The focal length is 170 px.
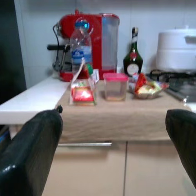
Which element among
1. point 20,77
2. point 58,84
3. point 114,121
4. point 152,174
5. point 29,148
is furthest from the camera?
point 20,77

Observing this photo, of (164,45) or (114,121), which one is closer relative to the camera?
(114,121)

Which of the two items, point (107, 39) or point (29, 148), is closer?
point (29, 148)

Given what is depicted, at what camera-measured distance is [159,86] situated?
457 millimetres

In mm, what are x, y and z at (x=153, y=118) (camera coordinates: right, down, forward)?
(130, 49, 389)

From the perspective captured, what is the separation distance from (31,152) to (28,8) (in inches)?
37.10

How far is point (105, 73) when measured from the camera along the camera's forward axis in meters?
0.70

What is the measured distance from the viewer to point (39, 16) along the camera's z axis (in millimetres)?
829

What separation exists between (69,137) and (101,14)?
489 mm

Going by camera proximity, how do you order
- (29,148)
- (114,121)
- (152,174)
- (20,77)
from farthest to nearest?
(20,77), (152,174), (114,121), (29,148)

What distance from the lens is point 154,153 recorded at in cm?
44.7

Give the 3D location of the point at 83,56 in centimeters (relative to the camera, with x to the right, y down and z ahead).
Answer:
(-4.1, -11.6, 46.7)

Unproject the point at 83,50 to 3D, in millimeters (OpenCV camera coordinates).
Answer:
(-42, -131, 465)

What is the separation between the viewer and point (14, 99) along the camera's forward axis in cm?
46.7

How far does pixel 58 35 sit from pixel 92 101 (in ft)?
1.44

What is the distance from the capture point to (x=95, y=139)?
1.336 feet

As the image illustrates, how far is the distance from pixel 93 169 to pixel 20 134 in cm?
43.6

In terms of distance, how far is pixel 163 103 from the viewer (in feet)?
1.41

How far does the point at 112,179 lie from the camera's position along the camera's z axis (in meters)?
0.47

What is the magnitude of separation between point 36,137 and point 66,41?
0.72m

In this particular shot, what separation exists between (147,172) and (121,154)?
0.10 meters

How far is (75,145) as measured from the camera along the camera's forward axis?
1.356 ft

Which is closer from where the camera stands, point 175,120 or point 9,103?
point 175,120
